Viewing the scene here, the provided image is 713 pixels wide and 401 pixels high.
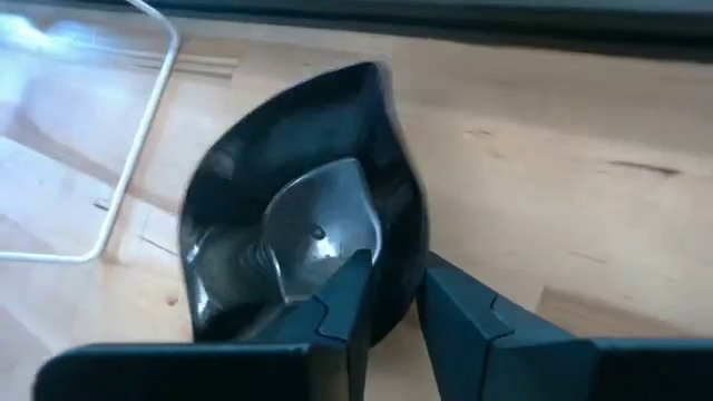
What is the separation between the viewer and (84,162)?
19.9cm

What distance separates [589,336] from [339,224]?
7.6cm

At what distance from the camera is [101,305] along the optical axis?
17.2cm

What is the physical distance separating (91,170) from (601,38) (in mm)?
238

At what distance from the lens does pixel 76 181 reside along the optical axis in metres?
0.199

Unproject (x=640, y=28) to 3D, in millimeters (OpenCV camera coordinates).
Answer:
(74, -46, 95)

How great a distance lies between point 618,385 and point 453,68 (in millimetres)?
109

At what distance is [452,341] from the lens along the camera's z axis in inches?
2.91

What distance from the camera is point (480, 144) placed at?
11.6 centimetres

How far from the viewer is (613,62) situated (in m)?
0.105

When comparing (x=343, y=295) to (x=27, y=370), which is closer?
(x=343, y=295)

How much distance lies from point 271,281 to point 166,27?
15.4 centimetres

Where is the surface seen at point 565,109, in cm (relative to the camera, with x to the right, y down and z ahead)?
(6.1, -2.7, 10.8)

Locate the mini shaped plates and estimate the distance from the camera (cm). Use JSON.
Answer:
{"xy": [301, 241], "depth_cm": 11.5}

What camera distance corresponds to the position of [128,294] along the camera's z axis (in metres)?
0.166

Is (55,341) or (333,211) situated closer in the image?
(333,211)

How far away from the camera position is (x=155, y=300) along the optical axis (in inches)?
6.27
